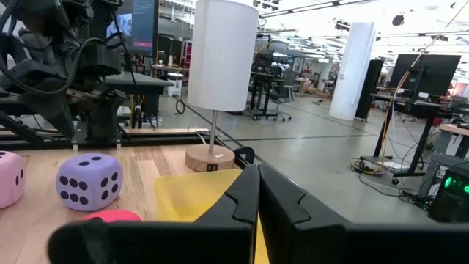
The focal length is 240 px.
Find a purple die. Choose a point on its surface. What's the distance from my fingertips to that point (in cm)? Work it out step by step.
Where the fingertips would meet: at (258, 173), depth ≈ 10.9 cm
Purple die: at (90, 174), depth ≈ 40.0 cm
Ahead = object depth − fingertip depth = 40.0 − 10.9 = 29.1 cm
Right of the fingertips ≈ -25.5 cm
Down from the fingertips ≈ 5.3 cm
Total distance = √(ahead² + right² + down²) = √(29.1² + (-25.5)² + 5.3²) = 39.1 cm
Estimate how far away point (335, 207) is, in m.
2.171
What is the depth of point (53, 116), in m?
0.326
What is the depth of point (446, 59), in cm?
248.4
